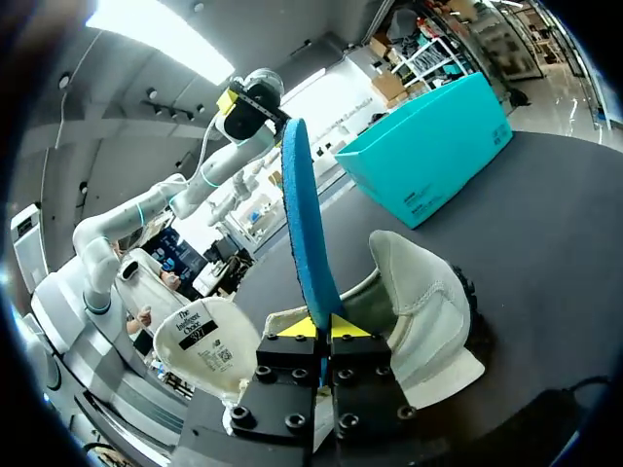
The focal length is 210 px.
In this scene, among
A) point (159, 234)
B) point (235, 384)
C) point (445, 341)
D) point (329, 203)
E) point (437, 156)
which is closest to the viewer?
point (445, 341)

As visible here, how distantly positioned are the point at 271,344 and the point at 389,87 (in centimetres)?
276.8

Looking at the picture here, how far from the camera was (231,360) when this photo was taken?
0.130m

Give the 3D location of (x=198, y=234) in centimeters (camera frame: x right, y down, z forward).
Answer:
(-353.9, -13.1, 492.8)

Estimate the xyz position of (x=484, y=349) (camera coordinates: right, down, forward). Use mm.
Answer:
(121, 84, 103)

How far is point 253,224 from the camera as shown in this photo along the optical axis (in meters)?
4.557

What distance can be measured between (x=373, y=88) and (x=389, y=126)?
219.7 centimetres

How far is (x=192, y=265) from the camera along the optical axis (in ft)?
7.806

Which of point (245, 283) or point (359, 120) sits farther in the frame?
point (359, 120)

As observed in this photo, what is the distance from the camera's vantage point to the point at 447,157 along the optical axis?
24.5 cm

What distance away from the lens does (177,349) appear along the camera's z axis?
0.338ft

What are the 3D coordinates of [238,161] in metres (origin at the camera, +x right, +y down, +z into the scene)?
(-0.248, -0.222, 0.517)

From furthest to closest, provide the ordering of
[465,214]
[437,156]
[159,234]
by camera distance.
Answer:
[159,234]
[437,156]
[465,214]

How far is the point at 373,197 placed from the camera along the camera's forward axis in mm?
462

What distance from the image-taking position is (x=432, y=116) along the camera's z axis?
0.723 ft

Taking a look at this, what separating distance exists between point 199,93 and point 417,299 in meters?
4.213

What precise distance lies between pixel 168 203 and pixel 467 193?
2.825 ft

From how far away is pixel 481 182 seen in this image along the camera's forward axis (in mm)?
237

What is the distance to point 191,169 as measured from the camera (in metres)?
4.286

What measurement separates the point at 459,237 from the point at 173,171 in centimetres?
588.8

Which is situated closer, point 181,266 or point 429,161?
point 429,161

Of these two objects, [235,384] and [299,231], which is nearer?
[299,231]

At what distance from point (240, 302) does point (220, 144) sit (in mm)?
4881
